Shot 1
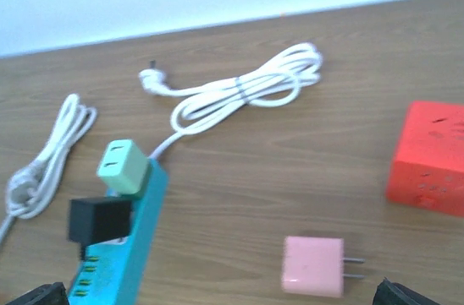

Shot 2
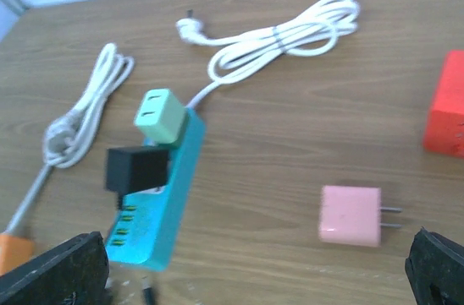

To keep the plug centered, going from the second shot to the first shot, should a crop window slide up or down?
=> down
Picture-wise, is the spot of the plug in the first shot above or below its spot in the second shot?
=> below
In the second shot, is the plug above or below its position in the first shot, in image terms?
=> above
